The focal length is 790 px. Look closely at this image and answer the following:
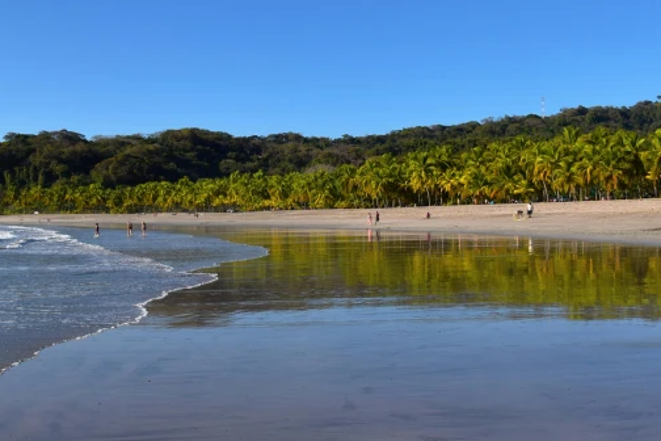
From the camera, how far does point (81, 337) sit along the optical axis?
12.0 meters

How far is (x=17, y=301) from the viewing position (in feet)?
55.5

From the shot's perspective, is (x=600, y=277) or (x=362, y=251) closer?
(x=600, y=277)

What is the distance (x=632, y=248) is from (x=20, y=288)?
72.6 feet

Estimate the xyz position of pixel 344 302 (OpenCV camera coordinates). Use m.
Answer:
(0.27, 1.65, 15.84)

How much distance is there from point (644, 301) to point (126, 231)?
212 ft

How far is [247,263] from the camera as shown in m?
28.5

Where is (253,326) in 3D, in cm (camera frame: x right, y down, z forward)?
(-127, 174, 1296)

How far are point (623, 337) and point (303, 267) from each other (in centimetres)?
1559

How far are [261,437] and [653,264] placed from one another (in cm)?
1905

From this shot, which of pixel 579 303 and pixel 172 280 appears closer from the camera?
pixel 579 303

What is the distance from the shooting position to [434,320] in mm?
13073

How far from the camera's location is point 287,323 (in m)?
13.2

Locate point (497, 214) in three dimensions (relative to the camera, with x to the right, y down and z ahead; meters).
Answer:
(15.22, -0.54, 72.14)

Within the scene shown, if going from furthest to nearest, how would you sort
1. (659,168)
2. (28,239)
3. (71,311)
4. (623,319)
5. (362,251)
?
(659,168), (28,239), (362,251), (71,311), (623,319)

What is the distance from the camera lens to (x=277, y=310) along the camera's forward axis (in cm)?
1488

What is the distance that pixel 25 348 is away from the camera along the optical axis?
11132mm

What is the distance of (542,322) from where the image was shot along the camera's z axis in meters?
12.7

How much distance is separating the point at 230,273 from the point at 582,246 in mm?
16638

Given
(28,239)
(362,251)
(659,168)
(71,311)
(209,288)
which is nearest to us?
(71,311)

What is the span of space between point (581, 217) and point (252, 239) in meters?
24.9

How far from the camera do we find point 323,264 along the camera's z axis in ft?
87.6

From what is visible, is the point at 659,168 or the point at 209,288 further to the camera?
the point at 659,168
